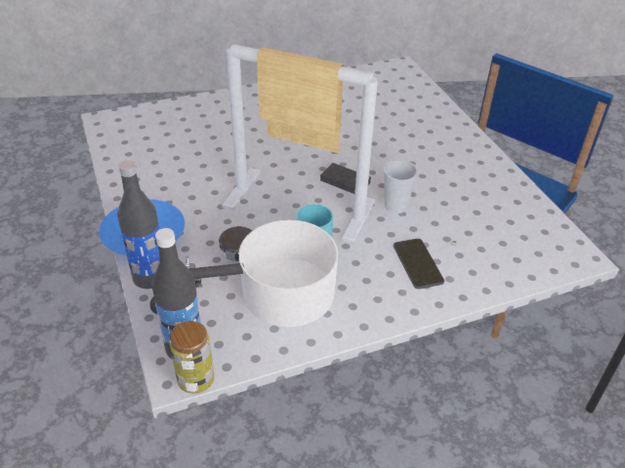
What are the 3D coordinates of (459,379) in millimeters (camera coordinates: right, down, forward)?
(513, 509, 2367)

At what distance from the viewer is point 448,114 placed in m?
1.962

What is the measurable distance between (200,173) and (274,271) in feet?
1.333

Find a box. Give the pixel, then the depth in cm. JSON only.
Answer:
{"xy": [341, 177], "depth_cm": 170.3}

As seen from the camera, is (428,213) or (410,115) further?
(410,115)

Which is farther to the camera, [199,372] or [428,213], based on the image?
[428,213]

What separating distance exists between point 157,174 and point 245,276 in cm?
53.3

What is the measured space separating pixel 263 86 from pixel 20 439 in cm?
147.0

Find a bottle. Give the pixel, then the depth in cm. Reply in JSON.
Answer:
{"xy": [138, 227], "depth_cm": 132.5}

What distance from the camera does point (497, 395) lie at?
2323 millimetres

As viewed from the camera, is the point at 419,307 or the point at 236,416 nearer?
the point at 419,307

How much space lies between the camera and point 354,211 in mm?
1589

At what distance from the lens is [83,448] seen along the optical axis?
2.150 metres

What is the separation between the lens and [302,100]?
4.689 feet

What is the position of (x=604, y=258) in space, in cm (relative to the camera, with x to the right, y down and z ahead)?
(66.2, 5.6, 153.7)

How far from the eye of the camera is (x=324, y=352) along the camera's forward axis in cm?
133.0

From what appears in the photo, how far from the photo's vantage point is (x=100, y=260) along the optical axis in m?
2.760

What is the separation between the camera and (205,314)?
1.395 m

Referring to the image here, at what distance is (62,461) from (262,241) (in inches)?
46.23
